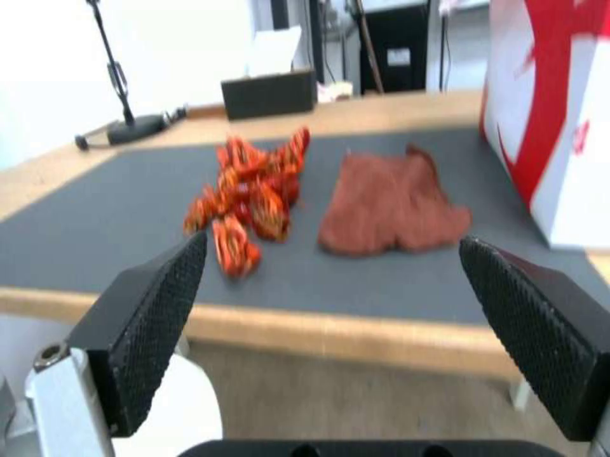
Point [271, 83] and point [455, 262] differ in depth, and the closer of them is point [455, 262].
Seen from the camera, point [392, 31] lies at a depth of 241.0 cm.
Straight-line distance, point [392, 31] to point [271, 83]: 202.0 cm.
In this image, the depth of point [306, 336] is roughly 26.0 cm.
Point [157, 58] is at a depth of 90.6 cm.
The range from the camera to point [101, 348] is 7.0 cm.
